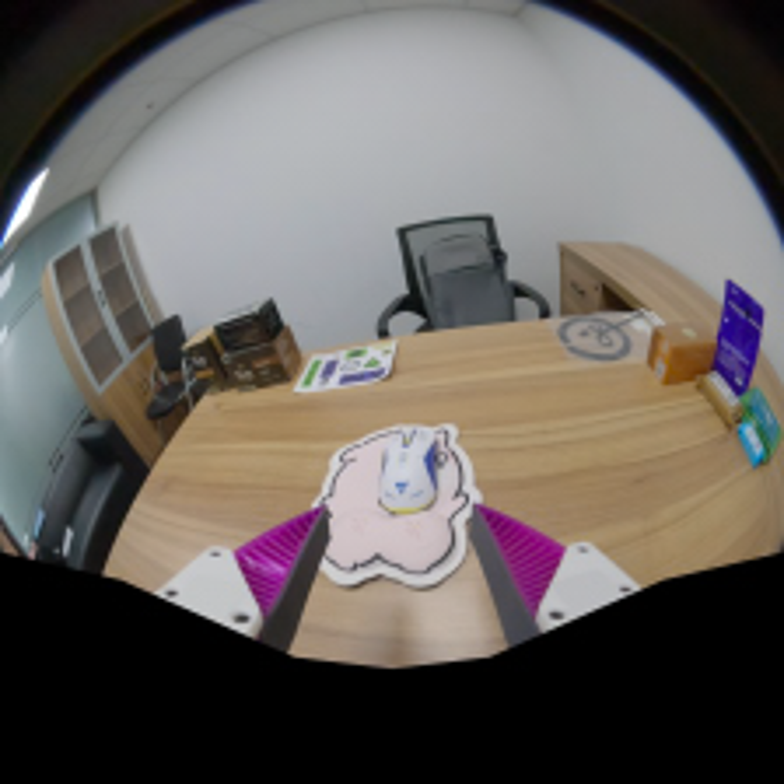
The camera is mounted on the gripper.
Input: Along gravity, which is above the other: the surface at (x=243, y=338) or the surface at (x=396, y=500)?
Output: It's the surface at (x=243, y=338).
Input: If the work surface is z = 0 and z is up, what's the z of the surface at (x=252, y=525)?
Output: Its height is 0.0 cm.
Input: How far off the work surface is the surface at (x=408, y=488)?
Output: Its height is 3.6 cm.
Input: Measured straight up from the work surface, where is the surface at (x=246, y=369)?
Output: Its height is 5.6 cm.
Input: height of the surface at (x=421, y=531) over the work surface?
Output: It's 1.8 cm up.
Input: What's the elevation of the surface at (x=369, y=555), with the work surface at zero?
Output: Its height is 1.7 cm.
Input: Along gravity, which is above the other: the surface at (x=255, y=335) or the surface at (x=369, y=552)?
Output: It's the surface at (x=255, y=335).
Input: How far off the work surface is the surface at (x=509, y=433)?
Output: It's 0.0 cm up.
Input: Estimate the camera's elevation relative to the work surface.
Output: It's 30.2 cm up.
